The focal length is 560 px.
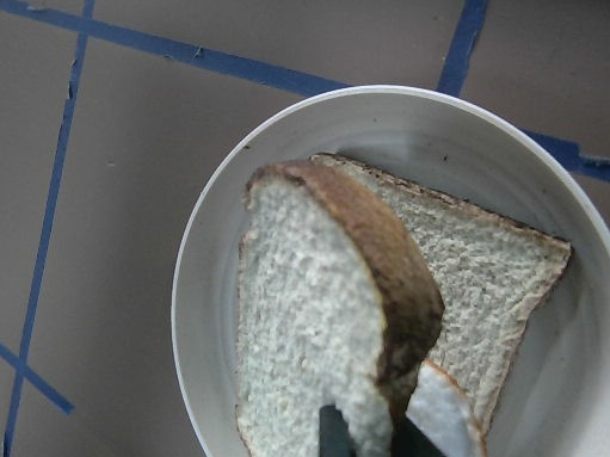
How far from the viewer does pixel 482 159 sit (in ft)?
0.660

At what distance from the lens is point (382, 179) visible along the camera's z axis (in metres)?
0.215

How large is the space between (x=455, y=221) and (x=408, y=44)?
0.081 meters

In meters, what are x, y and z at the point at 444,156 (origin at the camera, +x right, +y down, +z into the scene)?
(0.054, -0.028, 0.215)

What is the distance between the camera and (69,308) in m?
0.366

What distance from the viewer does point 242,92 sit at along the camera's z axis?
0.923ft

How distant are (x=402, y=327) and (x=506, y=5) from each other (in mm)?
145

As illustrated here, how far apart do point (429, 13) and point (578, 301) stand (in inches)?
4.99

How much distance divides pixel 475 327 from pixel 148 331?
0.200 m

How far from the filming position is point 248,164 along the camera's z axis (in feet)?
0.818

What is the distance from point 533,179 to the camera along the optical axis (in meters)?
0.185

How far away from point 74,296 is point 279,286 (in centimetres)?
24.5

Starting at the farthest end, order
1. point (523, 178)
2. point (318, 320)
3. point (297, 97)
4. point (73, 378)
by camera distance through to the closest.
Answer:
1. point (73, 378)
2. point (297, 97)
3. point (523, 178)
4. point (318, 320)

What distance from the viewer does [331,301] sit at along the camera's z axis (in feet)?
0.465

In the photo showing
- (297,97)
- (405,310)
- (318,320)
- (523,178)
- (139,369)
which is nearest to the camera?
(405,310)

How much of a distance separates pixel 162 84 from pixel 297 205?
0.194 metres

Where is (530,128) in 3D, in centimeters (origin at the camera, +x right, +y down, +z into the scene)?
(8.4, -3.7, 20.4)

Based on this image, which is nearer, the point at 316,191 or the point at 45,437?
the point at 316,191

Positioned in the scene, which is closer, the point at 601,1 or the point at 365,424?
the point at 365,424

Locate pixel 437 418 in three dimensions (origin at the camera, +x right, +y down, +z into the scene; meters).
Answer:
(0.048, 0.069, 0.198)

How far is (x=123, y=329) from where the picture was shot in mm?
337

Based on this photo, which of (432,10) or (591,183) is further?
(432,10)

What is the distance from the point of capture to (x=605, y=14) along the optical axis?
0.622 ft
